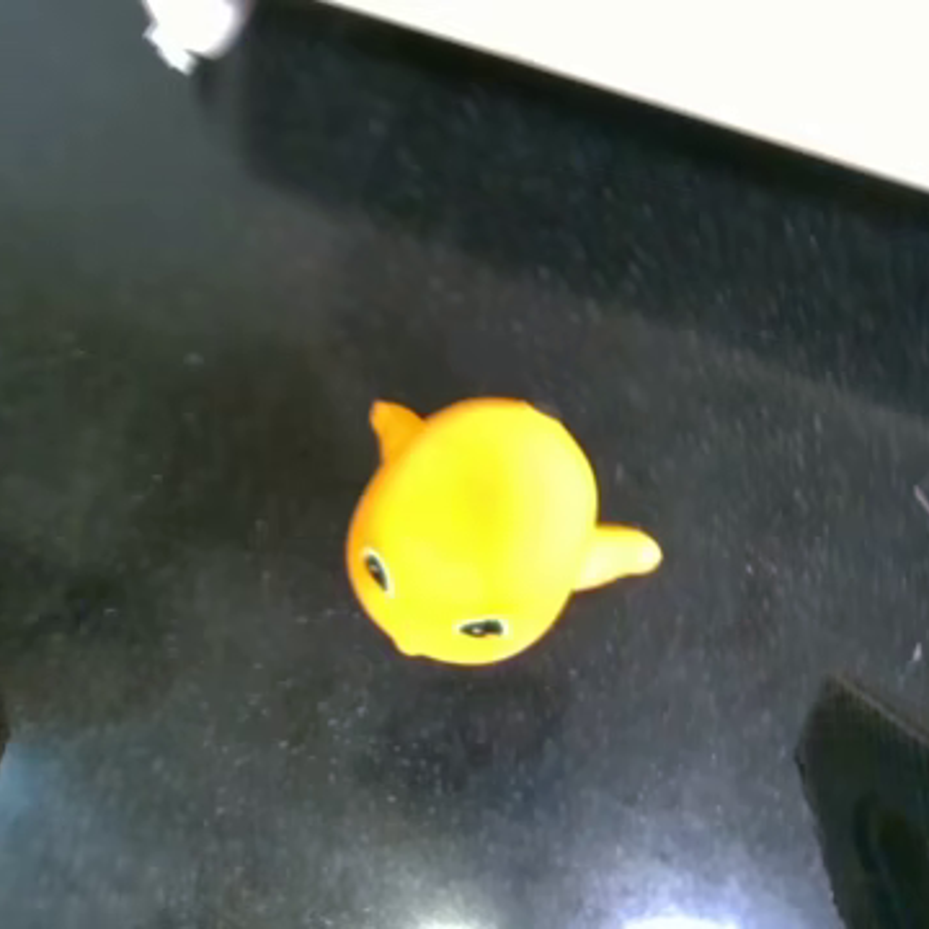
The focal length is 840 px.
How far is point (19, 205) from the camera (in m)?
0.400
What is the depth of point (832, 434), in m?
0.321
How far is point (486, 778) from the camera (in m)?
0.304
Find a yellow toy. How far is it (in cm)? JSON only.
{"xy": [481, 540], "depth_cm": 20.0}
